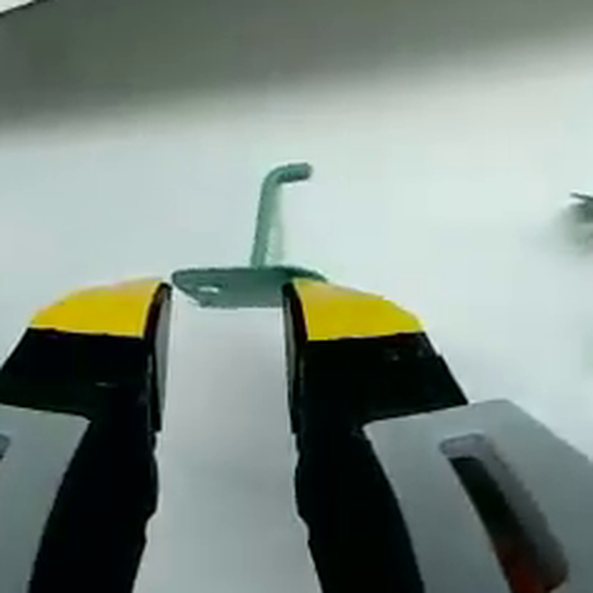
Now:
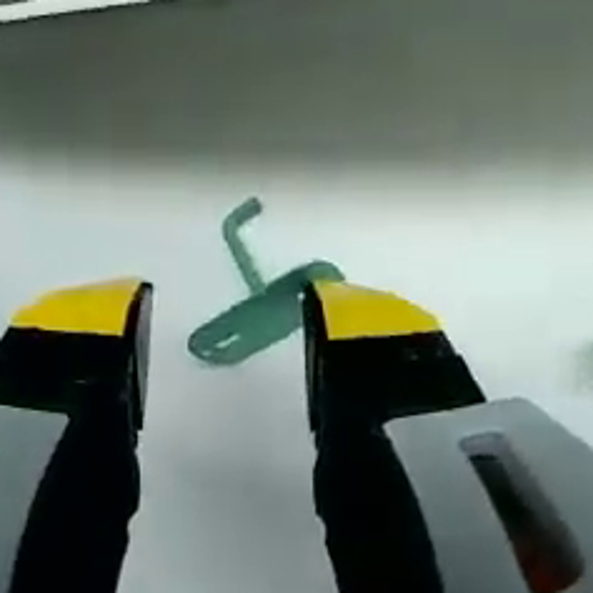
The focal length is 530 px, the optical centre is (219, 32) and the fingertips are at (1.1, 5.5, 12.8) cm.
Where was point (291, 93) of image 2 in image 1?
[283, 21]
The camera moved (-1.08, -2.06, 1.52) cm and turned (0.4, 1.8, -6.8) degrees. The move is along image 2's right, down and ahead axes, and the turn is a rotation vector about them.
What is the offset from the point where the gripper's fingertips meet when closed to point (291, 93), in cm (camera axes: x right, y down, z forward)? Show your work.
In image 1: (283, 21)
Lens distortion: small
Corrected for the turn = (283, 21) rotated by (-0.4, -1.8, 6.8) degrees = (267, 31)
Parallax in y = 31 - 93 = -62 px
Pixels from centre = 31 - 32 = -1 px
Depth = (focal length * move down - pixels from centre * move ahead) / parallax = (530 * (-2.06) - (-1) * 1.52) / (-62) = (-1091.8 - (-1.52)) / (-62) = -1090.28 / (-62) = 17.6 cm
Right of the camera = (x - centre x) * depth / focal length = (291 - 219) * 17.6 / 530 = 2.4 cm
Down from the camera = (y - centre y) * depth / focal length = (93 - 32) * 17.6 / 530 = 2.0 cm
From the fingertips = (right, down, depth) - fingertips = (2.4, 2.0, 17.6) - (1.1, 5.5, 12.8) = (1.3, -3.5, 4.8) cm
Between the fingers? no
